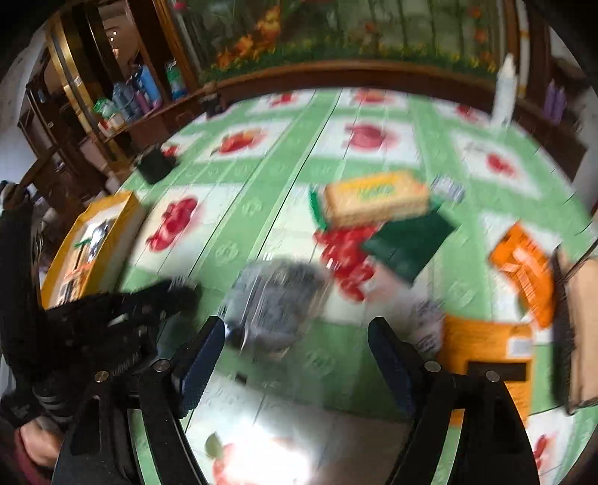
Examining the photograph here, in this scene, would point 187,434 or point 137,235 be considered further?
point 137,235

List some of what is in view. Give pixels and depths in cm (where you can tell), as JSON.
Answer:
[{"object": "cracker pack", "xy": [376, 200], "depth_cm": 17.0}, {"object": "brown box", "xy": [579, 328]}, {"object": "dark green packet", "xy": [409, 241], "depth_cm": 16.3}]

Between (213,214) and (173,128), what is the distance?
1.37 m

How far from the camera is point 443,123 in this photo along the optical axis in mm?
281

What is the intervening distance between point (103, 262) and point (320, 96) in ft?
1.62

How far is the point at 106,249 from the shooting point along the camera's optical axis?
0.20 metres

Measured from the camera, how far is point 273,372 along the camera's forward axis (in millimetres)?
138

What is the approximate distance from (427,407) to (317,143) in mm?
311

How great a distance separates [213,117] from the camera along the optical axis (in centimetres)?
47.1

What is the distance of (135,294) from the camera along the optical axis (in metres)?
0.14

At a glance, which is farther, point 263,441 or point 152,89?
point 152,89

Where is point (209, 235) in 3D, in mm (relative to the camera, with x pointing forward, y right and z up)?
(222, -88, 23)

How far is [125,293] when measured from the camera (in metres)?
0.14

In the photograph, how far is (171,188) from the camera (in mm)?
300

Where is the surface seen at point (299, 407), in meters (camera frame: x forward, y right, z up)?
(0.122, 0.002, -0.093)

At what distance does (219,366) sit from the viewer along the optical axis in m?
0.14

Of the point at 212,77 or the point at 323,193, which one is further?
the point at 212,77

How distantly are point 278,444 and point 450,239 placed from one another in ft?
0.67
